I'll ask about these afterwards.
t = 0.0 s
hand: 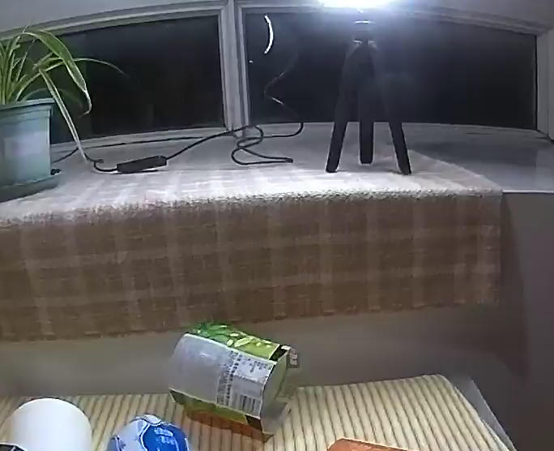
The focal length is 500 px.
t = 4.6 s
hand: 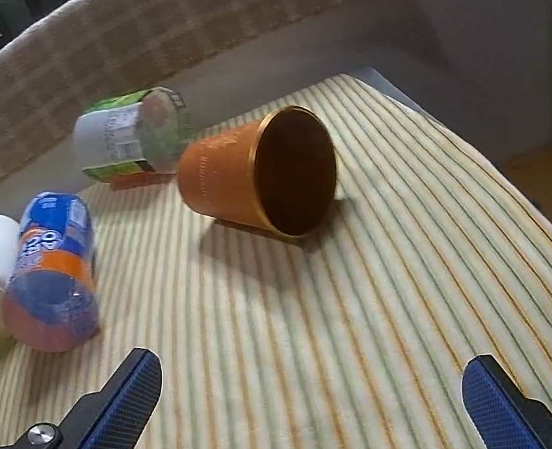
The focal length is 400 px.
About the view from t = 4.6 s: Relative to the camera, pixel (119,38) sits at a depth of 36.2 cm.
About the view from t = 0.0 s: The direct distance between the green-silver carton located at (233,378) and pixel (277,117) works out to 92.9 cm.
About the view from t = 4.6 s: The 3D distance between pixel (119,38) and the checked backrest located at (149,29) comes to 3.3 cm.
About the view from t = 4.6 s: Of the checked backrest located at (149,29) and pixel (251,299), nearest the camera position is pixel (251,299).
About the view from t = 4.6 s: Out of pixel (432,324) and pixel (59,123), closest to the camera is pixel (432,324).
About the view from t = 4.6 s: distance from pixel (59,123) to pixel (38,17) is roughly 87.8 cm
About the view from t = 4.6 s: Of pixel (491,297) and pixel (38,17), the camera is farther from pixel (38,17).
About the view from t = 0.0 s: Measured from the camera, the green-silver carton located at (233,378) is 39.6 cm away.
